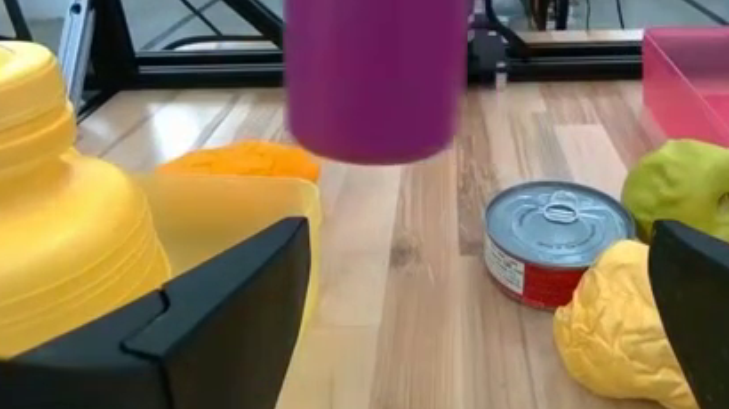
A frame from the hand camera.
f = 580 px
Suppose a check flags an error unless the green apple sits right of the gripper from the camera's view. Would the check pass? yes
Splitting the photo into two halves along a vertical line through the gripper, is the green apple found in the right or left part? right
